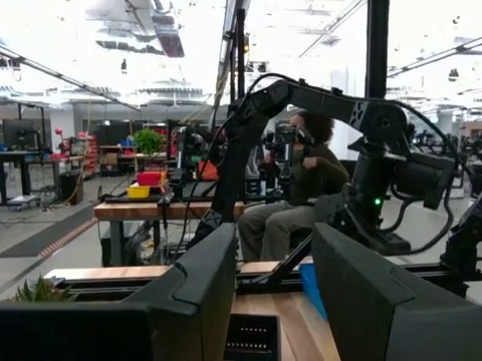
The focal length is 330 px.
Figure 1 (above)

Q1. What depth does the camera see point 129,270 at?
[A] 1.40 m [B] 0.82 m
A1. [B] 0.82 m

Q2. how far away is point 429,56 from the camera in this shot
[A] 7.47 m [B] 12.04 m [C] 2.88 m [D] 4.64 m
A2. [D] 4.64 m

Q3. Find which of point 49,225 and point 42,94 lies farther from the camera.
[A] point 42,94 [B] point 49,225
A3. [A] point 42,94

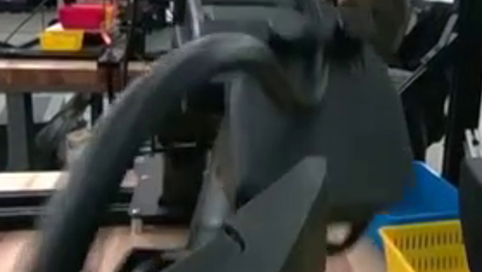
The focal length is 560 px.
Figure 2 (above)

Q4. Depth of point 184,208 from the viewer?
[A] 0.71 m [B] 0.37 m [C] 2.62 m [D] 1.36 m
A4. [A] 0.71 m

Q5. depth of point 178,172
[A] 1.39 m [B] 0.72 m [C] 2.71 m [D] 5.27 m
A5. [B] 0.72 m

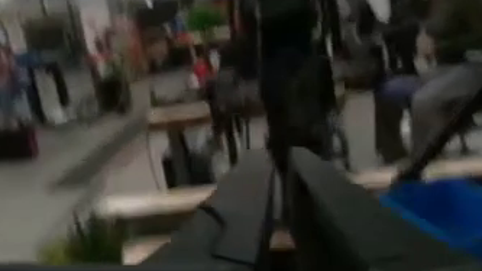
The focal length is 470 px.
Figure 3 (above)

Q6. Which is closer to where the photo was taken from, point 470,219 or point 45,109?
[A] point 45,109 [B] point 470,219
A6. [B] point 470,219

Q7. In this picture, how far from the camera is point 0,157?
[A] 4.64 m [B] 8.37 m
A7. [A] 4.64 m

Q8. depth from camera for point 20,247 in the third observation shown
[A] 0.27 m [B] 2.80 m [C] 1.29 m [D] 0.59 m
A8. [B] 2.80 m

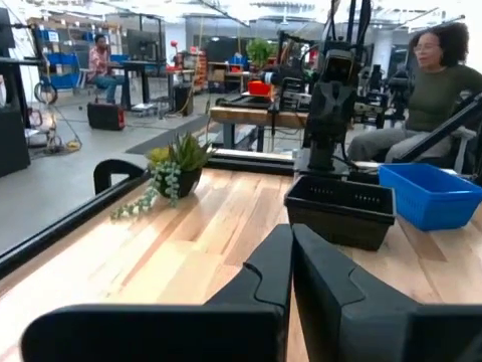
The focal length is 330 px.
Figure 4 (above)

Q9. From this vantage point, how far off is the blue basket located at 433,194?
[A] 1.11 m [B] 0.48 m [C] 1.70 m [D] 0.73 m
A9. [B] 0.48 m

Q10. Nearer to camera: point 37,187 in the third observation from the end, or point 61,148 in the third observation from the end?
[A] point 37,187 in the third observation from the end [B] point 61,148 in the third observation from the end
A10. [A] point 37,187 in the third observation from the end

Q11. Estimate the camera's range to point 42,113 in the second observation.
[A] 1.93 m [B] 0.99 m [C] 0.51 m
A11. [A] 1.93 m

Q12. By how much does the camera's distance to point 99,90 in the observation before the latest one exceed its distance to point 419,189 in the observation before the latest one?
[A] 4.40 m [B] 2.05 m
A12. [A] 4.40 m

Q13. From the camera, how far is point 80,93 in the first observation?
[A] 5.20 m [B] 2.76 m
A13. [A] 5.20 m

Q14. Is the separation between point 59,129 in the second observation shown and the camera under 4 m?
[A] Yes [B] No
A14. [A] Yes

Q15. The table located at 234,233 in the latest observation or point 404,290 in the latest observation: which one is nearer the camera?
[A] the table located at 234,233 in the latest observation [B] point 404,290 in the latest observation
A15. [B] point 404,290 in the latest observation

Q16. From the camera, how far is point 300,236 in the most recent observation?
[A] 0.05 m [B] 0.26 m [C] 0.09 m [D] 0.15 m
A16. [C] 0.09 m

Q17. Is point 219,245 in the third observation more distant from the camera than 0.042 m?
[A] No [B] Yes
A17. [B] Yes

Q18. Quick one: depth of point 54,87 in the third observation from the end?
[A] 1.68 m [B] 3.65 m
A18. [A] 1.68 m

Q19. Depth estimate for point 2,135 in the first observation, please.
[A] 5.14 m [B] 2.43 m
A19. [A] 5.14 m

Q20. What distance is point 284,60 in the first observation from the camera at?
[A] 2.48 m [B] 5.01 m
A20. [B] 5.01 m

